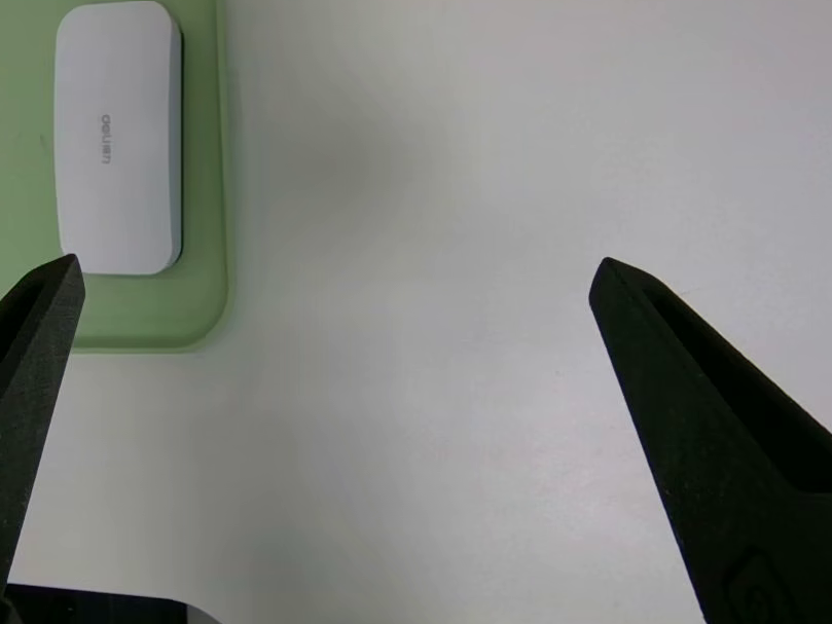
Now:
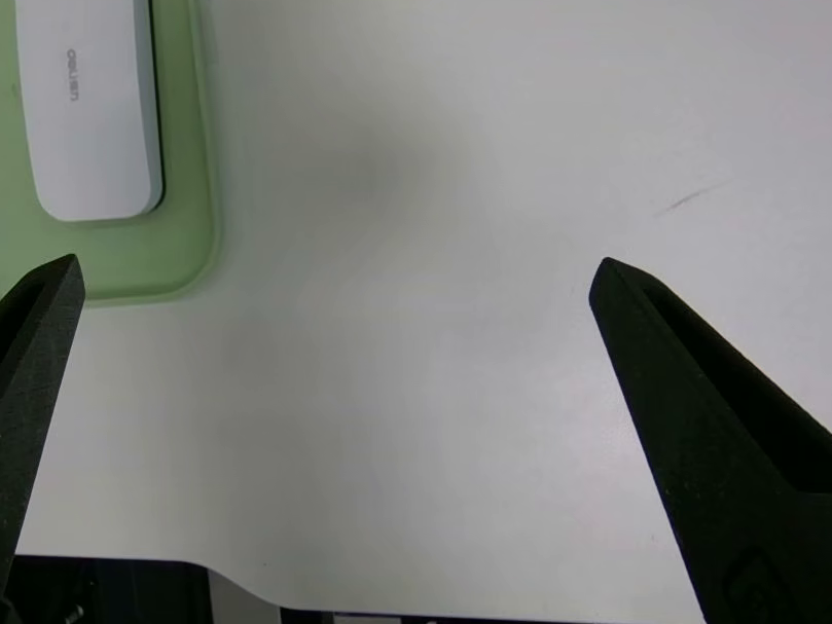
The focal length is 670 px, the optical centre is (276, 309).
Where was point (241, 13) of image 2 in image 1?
[266, 91]
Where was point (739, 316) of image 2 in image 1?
hidden
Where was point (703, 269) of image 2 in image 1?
hidden
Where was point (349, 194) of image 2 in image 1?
[356, 266]
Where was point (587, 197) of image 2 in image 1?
[575, 288]
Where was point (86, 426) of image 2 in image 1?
[89, 464]
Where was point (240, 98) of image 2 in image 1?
[260, 168]
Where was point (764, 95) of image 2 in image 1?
[735, 210]
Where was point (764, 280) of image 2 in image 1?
hidden
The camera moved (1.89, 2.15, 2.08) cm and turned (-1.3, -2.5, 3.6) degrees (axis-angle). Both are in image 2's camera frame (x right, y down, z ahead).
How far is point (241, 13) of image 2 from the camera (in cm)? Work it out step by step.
In image 1: (266, 91)
Lens distortion: small
Without the rotation = (266, 91) rotated by (1.3, 2.5, -3.6) degrees = (281, 74)
Parallax in y = 74 - 13 = 61 px
Pixels from centre = 74 - 309 = -235 px
Depth = (focal length × move down - pixels from centre × move ahead) / parallax = (670 × 2.15 - (-235) × 2.08) / 61 = (1440.5 - (-488.8)) / 61 = 1929.3 / 61 = 31.6 cm
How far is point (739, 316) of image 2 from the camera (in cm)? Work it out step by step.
In image 1: hidden, so can't triangulate
Depth by eye ≈ 27.4 cm
